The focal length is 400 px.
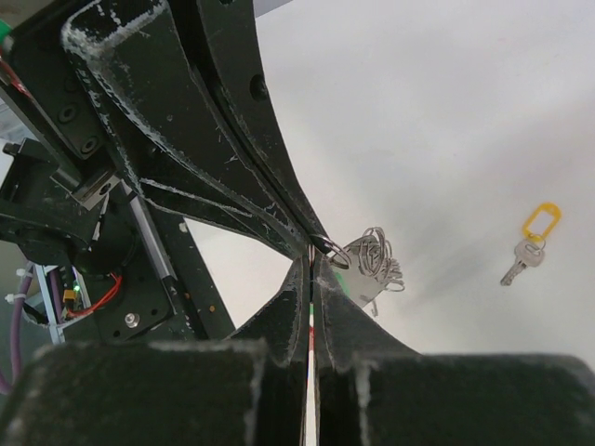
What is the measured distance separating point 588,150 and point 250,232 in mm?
417

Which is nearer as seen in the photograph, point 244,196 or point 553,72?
point 244,196

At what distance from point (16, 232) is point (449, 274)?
366mm

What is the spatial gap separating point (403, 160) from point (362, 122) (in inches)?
2.81

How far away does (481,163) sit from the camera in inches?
16.66

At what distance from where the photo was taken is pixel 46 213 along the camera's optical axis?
12.06 inches

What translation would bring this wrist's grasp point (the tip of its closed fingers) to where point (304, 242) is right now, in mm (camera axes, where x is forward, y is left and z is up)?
(12, 2, 9)

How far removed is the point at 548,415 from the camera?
0.029 meters

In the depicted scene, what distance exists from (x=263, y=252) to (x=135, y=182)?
268 millimetres

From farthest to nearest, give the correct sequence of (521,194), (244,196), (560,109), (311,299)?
(560,109), (521,194), (244,196), (311,299)

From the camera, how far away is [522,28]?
1.640 ft

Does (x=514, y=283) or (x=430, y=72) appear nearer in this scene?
(x=514, y=283)

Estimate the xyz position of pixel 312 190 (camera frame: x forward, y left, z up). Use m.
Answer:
(0.440, -0.017, 0.035)

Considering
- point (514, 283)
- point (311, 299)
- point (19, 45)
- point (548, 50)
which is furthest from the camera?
point (548, 50)

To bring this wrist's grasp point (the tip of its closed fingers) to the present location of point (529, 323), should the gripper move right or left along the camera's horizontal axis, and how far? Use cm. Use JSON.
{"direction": "right", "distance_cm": 20.1}

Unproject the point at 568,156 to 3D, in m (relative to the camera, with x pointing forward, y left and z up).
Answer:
(0.411, -0.289, 0.071)

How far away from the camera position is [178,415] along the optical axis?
0.100 ft

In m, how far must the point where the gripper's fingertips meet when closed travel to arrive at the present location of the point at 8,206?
0.260

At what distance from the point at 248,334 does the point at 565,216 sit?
1.348 feet

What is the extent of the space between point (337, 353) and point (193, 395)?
0.135ft

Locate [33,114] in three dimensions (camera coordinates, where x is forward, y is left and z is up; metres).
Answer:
(0.112, 0.072, 0.030)

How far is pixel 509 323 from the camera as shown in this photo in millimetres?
348

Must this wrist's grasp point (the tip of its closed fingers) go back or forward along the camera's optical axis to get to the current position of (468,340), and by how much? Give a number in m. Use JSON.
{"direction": "forward", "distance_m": 0.198}

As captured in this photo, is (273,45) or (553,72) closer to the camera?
(553,72)

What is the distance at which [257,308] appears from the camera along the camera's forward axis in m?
0.390

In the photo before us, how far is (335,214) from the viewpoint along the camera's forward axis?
0.423 m

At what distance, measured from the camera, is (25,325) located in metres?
0.418
